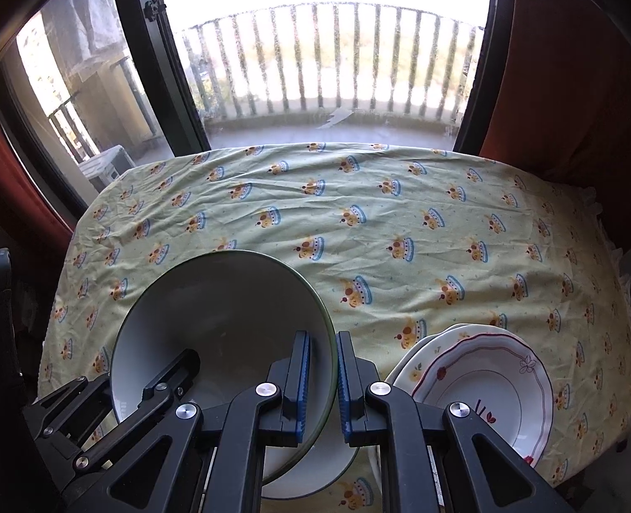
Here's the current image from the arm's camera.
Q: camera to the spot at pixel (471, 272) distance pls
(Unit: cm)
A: around 28.9 cm
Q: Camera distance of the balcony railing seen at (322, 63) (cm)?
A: around 47.7 cm
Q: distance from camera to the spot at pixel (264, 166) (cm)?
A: around 42.3 cm
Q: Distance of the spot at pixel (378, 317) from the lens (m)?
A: around 0.269 m
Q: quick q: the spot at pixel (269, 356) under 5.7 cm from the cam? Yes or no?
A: no
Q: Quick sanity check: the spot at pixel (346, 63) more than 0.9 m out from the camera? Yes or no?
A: no
